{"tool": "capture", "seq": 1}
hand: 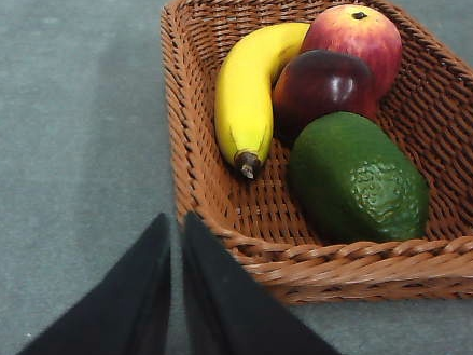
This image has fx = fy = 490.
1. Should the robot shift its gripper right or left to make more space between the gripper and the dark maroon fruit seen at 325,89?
Left
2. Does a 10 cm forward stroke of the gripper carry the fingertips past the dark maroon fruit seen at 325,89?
No
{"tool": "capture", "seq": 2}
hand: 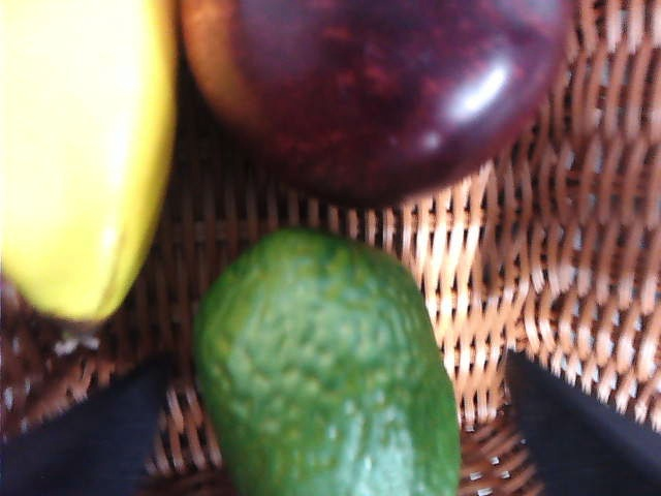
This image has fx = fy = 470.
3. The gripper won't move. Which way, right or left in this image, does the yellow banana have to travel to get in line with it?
Right
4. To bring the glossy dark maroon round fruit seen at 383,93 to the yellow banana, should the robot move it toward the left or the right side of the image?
Left
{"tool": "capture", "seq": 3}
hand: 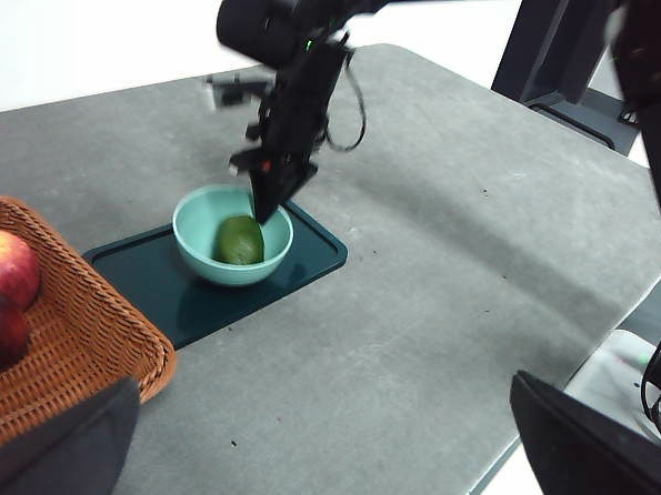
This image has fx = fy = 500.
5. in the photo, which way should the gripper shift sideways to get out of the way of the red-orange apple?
Right
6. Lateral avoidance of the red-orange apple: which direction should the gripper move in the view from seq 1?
Left
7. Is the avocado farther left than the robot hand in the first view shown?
No
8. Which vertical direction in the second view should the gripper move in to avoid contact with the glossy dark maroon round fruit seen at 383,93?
Down
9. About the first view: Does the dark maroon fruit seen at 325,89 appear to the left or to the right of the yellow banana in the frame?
Right
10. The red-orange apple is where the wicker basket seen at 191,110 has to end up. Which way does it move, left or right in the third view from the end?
Right
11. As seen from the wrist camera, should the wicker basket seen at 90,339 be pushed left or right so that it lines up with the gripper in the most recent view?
Right
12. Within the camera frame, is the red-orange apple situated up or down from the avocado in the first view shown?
Up
